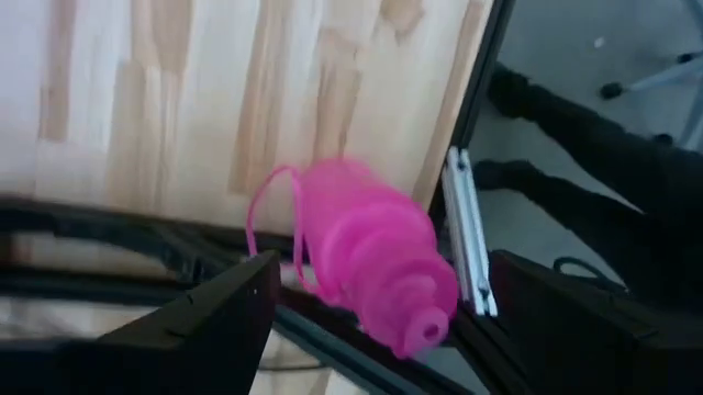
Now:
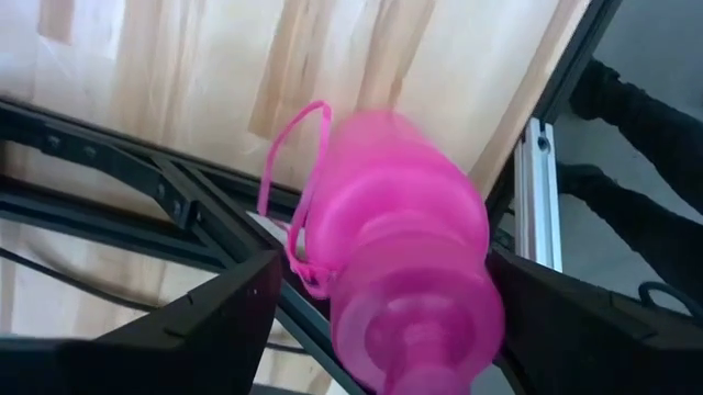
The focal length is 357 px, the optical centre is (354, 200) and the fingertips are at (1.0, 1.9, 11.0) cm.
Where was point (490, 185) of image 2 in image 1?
[429, 200]
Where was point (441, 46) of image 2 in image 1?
[371, 106]
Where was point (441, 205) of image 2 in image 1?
[401, 223]
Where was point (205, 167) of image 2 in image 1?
[195, 227]
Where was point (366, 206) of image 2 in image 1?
[352, 237]
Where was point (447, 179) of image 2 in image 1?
[401, 207]
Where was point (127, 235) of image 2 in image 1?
[133, 295]
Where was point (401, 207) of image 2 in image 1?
[376, 231]
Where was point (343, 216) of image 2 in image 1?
[337, 248]
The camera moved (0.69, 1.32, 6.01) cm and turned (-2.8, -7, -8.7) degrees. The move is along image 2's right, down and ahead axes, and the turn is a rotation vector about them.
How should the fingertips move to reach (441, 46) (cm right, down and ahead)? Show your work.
Match in image 1: (371, 106)
Lens distortion: small
Without the rotation = (371, 106) rotated by (2.8, 7, 8.7) degrees = (432, 93)
Disparity in y = 93 - 46 = 47 px
Pixels from centre = 93 - 200 = -107 px
Depth = (focal length * move down - pixels from centre * move ahead) / disparity = (357 * 1.32 - (-107) * 6.01) / 47 = (471.24 - (-643.07)) / 47 = 1114.31 / 47 = 23.7 cm
Right of the camera = (x - centre x) * depth / focal length = (441 - 354) * 23.7 / 357 = 5.8 cm
Down from the camera = (y - centre y) * depth / focal length = (46 - 200) * 23.7 / 357 = -10.2 cm
Offset = (right, down, depth) - fingertips = (5.8, -10.2, 23.7) - (1.0, 1.9, 11.0) = (4.8, -12.1, 12.7) cm
Would the fingertips close on that exact spot? no
